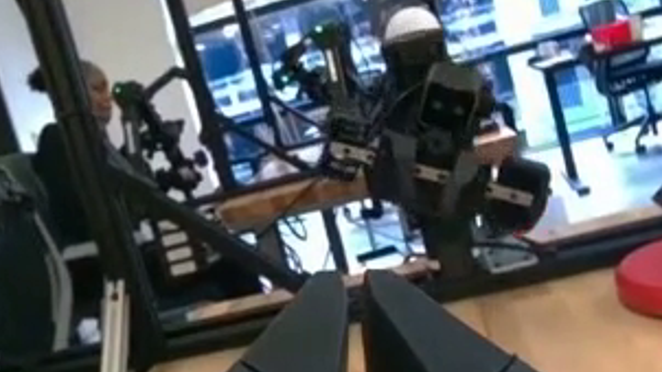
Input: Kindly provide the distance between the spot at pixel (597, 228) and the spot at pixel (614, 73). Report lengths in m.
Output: 4.00
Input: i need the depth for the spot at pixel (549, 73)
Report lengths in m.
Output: 4.48
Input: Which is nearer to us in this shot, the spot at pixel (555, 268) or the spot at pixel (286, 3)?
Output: spot at pixel (555, 268)
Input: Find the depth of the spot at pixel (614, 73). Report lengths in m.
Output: 4.44
